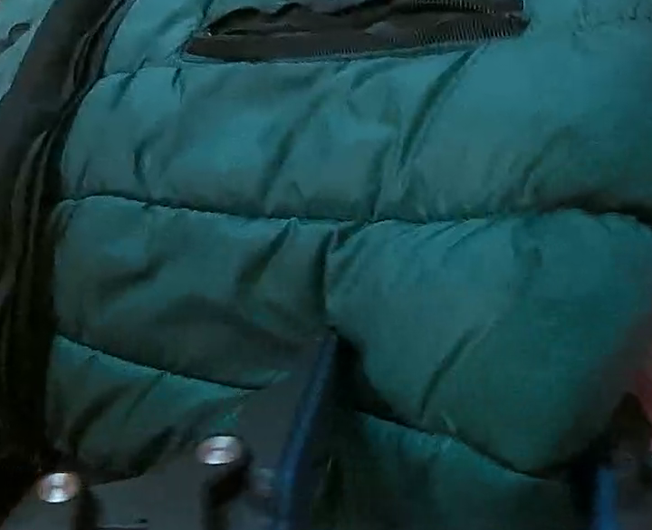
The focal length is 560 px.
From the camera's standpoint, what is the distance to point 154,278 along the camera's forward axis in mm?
150

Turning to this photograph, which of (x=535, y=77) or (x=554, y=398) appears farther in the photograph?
(x=535, y=77)

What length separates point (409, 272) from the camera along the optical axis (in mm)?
103

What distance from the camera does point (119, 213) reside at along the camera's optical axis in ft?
0.54

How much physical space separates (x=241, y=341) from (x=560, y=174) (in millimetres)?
80

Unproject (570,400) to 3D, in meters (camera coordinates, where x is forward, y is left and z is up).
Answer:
(0.078, -0.036, -0.022)

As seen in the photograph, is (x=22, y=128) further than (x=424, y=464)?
Yes

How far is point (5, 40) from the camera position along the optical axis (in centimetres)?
29.3

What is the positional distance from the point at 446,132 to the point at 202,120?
76 mm

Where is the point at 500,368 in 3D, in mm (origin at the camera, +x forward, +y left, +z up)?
(85, -27, -17)

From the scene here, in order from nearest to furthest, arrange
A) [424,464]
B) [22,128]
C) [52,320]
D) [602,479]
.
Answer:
1. [602,479]
2. [424,464]
3. [52,320]
4. [22,128]

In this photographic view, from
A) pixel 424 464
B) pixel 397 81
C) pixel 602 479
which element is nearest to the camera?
pixel 602 479

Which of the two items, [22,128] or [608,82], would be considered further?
[22,128]

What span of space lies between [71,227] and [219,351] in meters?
0.08

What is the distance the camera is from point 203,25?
17.6cm

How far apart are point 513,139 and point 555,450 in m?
0.06

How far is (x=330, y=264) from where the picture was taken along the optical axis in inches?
4.62

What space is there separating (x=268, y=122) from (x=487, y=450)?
9.3cm

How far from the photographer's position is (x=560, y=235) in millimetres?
87

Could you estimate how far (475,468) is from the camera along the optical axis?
0.09 metres

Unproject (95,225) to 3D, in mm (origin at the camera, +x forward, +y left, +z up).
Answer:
(169, 74, 11)

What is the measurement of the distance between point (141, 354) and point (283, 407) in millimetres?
74

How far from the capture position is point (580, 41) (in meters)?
0.10
